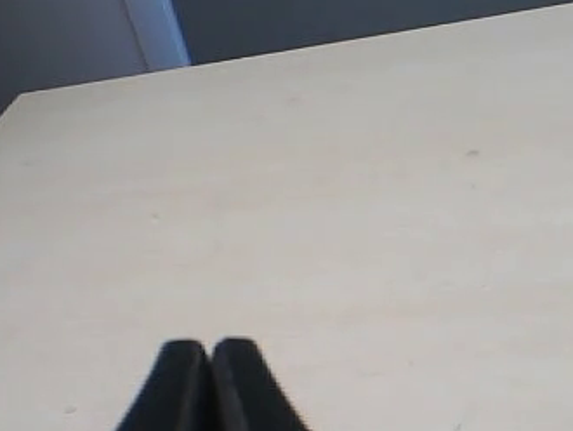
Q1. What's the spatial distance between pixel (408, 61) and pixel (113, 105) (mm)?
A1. Approximately 223 millimetres.

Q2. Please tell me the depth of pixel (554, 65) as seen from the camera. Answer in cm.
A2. Pixel (554, 65) sits about 53.6 centimetres away.

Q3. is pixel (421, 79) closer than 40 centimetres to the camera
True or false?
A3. False

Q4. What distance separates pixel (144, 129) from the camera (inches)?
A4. About 23.5 inches from the camera.

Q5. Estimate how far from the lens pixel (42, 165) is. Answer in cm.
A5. The depth is 58.3 centimetres.

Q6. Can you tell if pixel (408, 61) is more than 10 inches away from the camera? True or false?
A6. True

